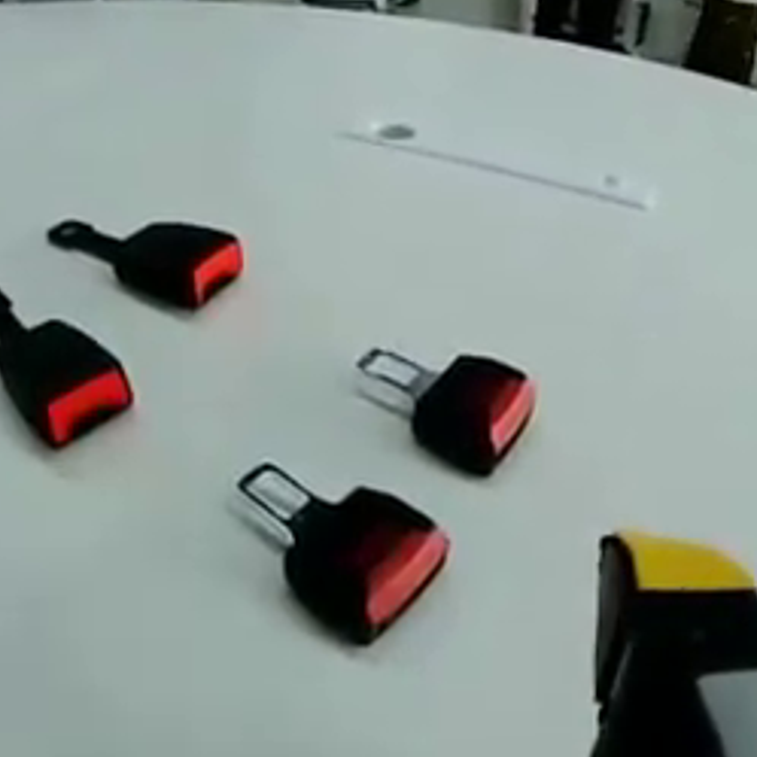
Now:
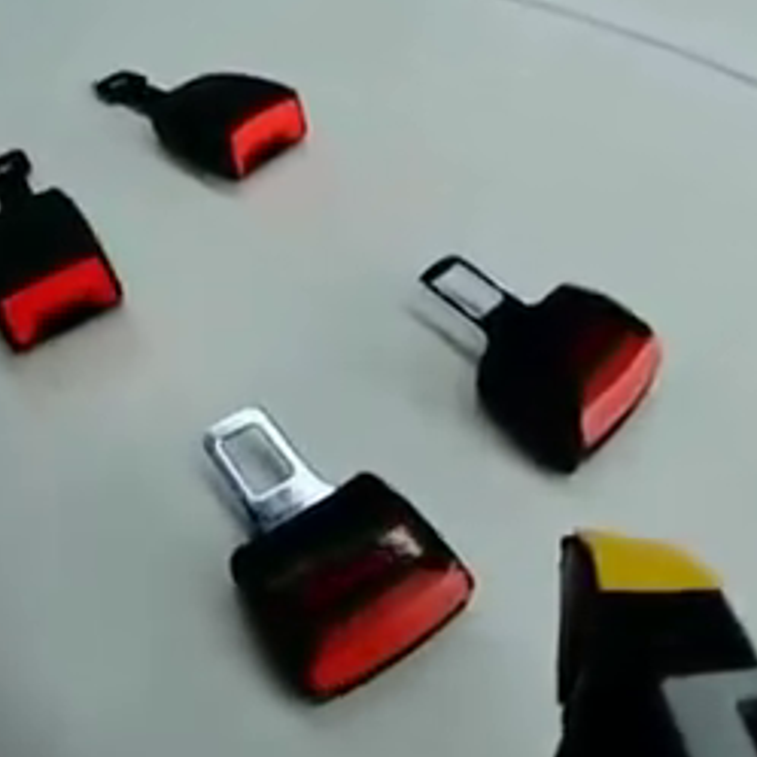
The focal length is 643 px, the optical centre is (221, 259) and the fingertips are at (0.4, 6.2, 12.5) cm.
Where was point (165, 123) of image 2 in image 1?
[125, 265]
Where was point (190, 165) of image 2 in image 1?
[151, 299]
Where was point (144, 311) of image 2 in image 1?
[146, 410]
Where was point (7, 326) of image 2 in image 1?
[46, 429]
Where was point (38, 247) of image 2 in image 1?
[60, 367]
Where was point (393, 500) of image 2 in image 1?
[388, 500]
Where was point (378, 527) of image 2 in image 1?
[382, 512]
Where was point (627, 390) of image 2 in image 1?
[516, 416]
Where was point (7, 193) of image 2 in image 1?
out of view
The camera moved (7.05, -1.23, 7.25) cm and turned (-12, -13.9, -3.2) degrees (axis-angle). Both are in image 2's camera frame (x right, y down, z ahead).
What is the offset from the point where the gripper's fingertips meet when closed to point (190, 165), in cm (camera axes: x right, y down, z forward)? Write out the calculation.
Same point in image 1: (151, 299)
Lens distortion: small
With the camera's turn undone = (151, 299) rotated by (12, 13.9, 3.2) degrees = (310, 163)
Shift in x = 310 − 190 = 120 px
Pixels from centre = 310 − 221 = 89 px
Depth = (focal length × move right − pixels from centre × move ahead) ÷ shift = (643 × 7.05 − 89 × 7.25) ÷ 120 = (4533.15 − 645.25) ÷ 120 = 3887.9 ÷ 120 = 32.4 cm
Right of the camera = (x − centre x) × depth ÷ focal length = (190 − 221) × 32.4 ÷ 643 = -1.6 cm
Down from the camera = (y − centre y) × depth ÷ focal length = (165 − 259) × 32.4 ÷ 643 = -4.7 cm
Offset = (right, down, depth) − fingertips = (-1.6, -4.7, 32.4) − (0.4, 6.2, 12.5) = (-2.0, -10.9, 19.9) cm
Would the fingertips close on that exact spot? no
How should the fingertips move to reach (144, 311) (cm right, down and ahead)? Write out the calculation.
Same point in image 1: (146, 410)
Lens distortion: small
With the camera's turn undone = (146, 410) rotated by (12, 13.9, 3.2) degrees = (299, 272)
Shift in x = 299 − 144 = 155 px
Pixels from centre = 299 − 221 = 78 px
Depth = (focal length × move right − pixels from centre × move ahead) ÷ shift = (643 × 7.05 − 78 × 7.25) ÷ 155 = (4533.15 − 565.5) ÷ 155 = 3967.65 ÷ 155 = 25.6 cm
Right of the camera = (x − centre x) × depth ÷ focal length = (144 − 221) × 25.6 ÷ 643 = -3.1 cm
Down from the camera = (y − centre y) × depth ÷ focal length = (311 − 259) × 25.6 ÷ 643 = 2.1 cm
Offset = (right, down, depth) − fingertips = (-3.1, 2.1, 25.6) − (0.4, 6.2, 12.5) = (-3.5, -4.1, 13.1) cm
Would the fingertips close on that exact spot? no
